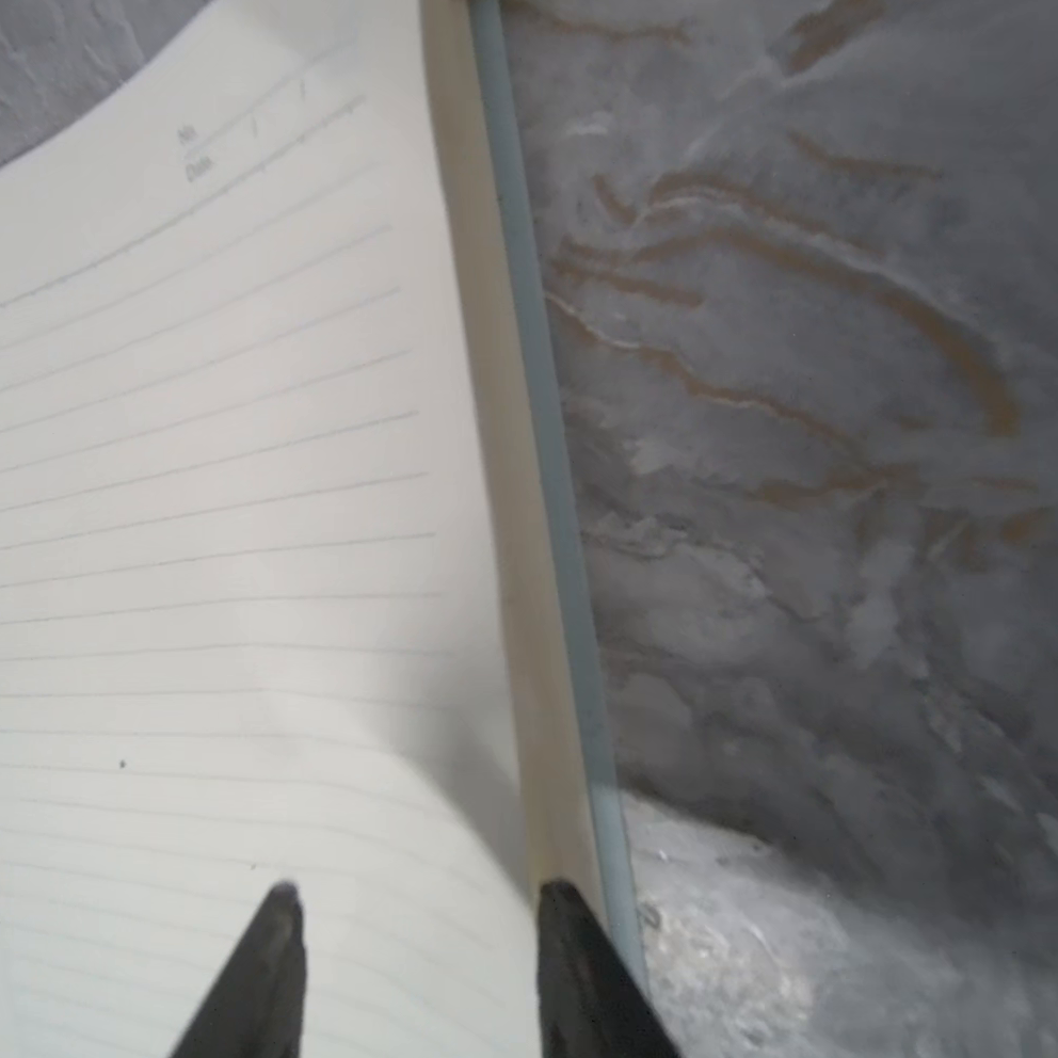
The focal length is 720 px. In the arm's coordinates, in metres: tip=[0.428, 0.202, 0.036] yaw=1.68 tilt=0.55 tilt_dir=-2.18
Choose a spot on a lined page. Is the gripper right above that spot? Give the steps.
Lined page: at (176, 489)
Where the gripper would land: (499, 830)
Error right in the picture ~ -0.065 m
Error up in the picture ~ 0.051 m
Picture right, in the arm's axes = (cos(yaw), sin(yaw)) = (cos(1.68), sin(1.68)) = (-0.109, 0.994)
Picture up, in the arm's axes = (-sin(yaw), cos(yaw)) = (-0.994, -0.109)
Move = error right * picture right + error up * picture up = -0.065 * (-0.109, 0.994) + 0.051 * (-0.994, -0.109) = (-0.044, -0.070) m
Target = tip + move = (0.428, 0.202) + (-0.044, -0.070) = (0.384, 0.132) m
Length of the move = sqrt((-0.044)**2 + (-0.070)**2) = 0.083 m
Lined up (within 0.02 m)? 0.083 >= 0.02, so no
